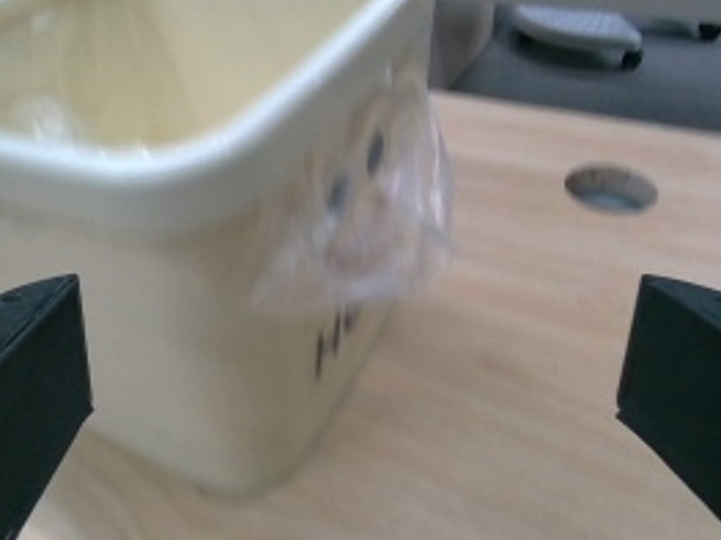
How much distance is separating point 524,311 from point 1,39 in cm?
25.6

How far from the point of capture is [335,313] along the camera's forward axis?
0.713 ft

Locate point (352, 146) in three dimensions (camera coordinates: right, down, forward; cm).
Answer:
(-0.3, -3.6, 17.5)

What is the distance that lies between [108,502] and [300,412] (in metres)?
0.087

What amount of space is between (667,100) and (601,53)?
32.5cm

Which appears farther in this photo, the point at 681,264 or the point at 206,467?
the point at 681,264

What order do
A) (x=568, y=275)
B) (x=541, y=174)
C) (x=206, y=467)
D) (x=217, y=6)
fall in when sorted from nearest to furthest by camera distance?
(x=206, y=467)
(x=217, y=6)
(x=568, y=275)
(x=541, y=174)

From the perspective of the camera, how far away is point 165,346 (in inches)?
6.57

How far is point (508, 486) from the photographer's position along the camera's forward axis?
230 millimetres

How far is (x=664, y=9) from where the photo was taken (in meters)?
1.315

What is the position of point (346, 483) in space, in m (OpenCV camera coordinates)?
(-0.006, 0.082, 0.230)

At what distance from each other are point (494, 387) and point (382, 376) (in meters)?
0.048

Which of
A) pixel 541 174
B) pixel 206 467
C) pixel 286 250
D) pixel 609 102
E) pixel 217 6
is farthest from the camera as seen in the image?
pixel 609 102

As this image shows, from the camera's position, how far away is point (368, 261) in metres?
0.186

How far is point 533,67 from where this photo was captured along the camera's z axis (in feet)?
6.166

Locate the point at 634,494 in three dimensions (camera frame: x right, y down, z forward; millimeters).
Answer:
(99, 82, 227)

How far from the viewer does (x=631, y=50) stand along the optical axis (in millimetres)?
1845

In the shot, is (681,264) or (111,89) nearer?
(111,89)

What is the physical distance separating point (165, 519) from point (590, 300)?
0.711 ft

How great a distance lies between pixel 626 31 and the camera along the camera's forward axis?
1807mm

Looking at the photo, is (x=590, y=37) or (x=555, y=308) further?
(x=590, y=37)

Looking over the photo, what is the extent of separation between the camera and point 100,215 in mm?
130

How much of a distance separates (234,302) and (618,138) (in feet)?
1.107
